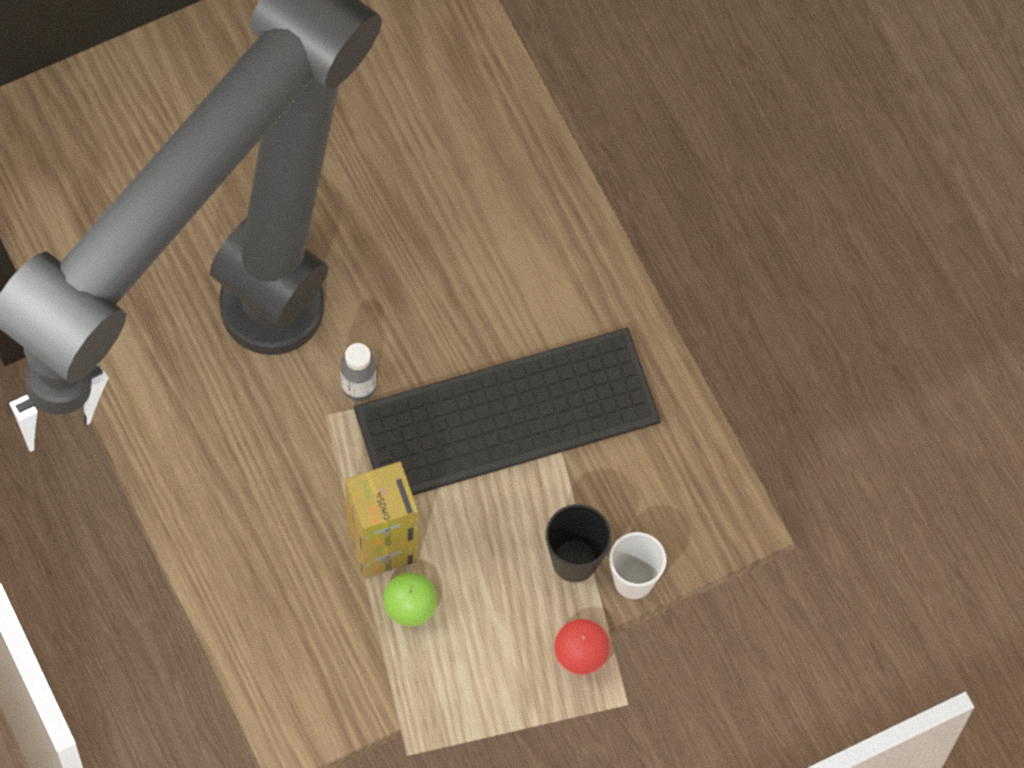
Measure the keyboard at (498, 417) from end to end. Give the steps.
Actual size: about 35.9 cm
Edges: (368, 455), (644, 375)
Size in pixels = sqrt((644 - 368)^2 + (455 - 375)^2) = 287 px
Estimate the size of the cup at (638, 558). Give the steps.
Actual size: about 7.9 cm
Edges: (638, 533), (638, 598)
Size in pixels = 598 - 533 = 65 px
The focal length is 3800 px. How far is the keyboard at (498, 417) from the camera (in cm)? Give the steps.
Distance from the camera = focal length * actual size / size in pixels = 3800 * 35.9 / 287 = 475.3 cm
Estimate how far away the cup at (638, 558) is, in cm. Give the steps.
Distance from the camera = focal length * actual size / size in pixels = 3800 * 7.9 / 65 = 461.8 cm
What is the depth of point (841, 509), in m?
5.655
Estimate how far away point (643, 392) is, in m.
4.712
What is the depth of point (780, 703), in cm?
555.0
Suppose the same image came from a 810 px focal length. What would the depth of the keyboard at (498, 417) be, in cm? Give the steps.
Distance from the camera = focal length * actual size / size in pixels = 810 * 35.9 / 287 = 101.3 cm
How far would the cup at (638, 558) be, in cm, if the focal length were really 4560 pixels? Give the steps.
Distance from the camera = focal length * actual size / size in pixels = 4560 * 7.9 / 65 = 554.2 cm
